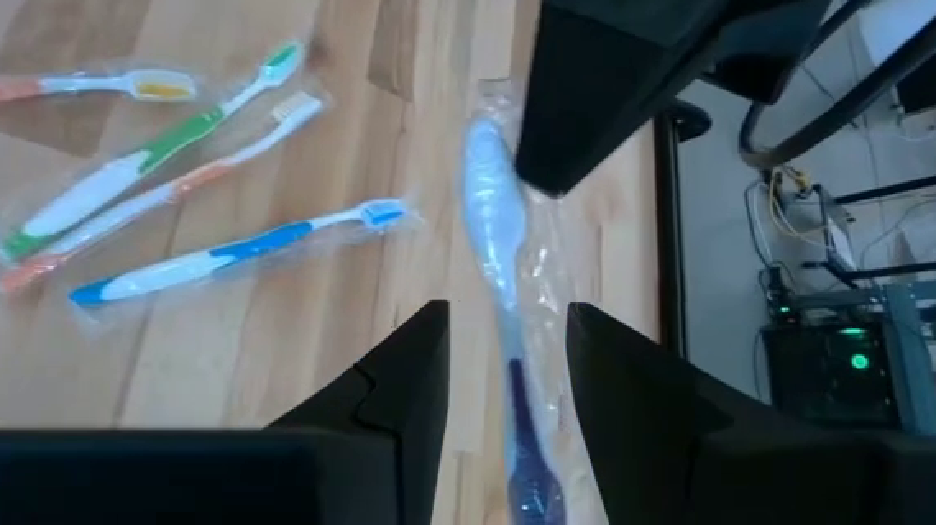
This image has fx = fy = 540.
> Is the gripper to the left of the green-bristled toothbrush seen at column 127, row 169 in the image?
no
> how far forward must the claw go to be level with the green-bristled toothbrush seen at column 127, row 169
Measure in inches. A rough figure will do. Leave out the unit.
6
